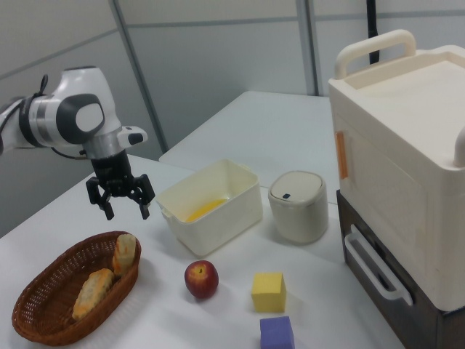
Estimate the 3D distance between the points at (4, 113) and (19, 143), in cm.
6.2
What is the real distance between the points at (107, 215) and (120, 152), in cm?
16.3
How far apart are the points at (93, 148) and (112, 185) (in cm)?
10.8
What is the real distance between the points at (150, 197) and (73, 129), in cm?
24.7
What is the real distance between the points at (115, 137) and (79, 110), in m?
0.125
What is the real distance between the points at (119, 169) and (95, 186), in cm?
9.8
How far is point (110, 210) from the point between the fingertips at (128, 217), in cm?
4.7
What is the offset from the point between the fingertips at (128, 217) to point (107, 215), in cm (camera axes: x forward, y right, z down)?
-0.1, -4.8, -0.5
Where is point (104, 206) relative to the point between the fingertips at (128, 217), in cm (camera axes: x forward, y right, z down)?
-0.7, -5.2, -2.7
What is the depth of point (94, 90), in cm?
85.6
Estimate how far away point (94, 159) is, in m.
0.945
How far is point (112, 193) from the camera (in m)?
0.984
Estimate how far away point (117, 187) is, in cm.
96.2
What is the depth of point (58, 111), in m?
0.782
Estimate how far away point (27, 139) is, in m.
0.825
